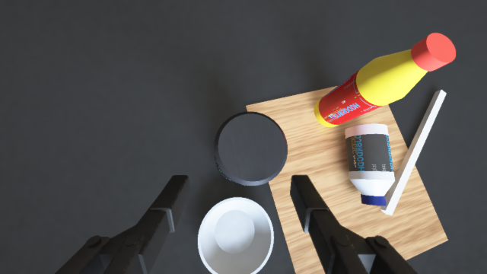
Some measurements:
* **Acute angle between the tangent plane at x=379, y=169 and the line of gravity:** 71 degrees
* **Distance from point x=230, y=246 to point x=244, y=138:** 16.9 cm
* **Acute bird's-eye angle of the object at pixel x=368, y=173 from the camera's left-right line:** 88 degrees
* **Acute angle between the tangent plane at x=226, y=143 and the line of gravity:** 90 degrees
